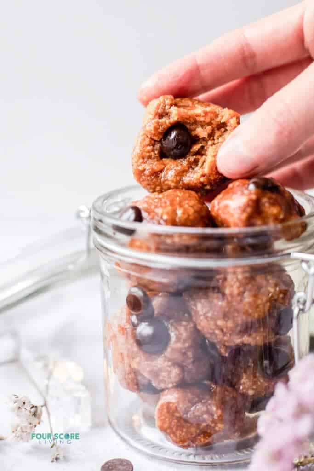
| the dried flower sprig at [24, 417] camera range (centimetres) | 33.0 |
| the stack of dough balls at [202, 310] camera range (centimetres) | 30.4 |
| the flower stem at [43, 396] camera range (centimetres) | 36.1 |
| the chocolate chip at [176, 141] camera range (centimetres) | 32.8 |
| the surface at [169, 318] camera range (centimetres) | 31.0 |
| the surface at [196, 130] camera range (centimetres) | 33.1 |
